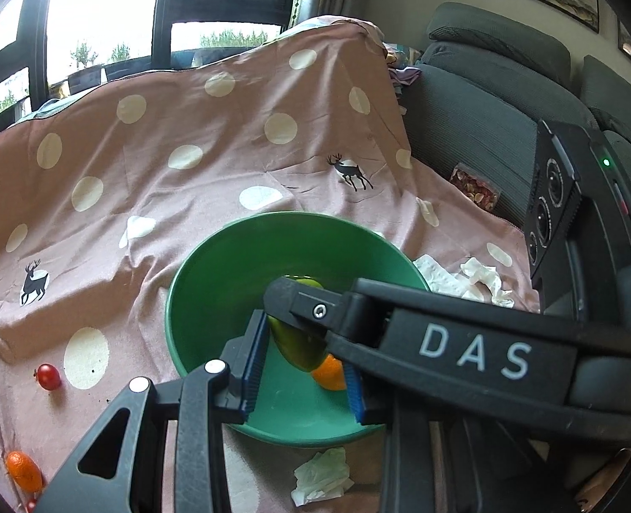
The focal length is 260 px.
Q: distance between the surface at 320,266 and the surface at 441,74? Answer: approx. 75.1 cm
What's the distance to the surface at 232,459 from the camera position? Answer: approx. 12.6 cm
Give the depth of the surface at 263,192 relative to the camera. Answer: approx. 40.1 cm
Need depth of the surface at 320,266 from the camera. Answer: approx. 26.8 cm
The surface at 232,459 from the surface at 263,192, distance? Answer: approx. 36.4 cm
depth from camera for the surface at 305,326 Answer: approx. 9.4 cm
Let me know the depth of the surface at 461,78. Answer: approx. 56.3 cm
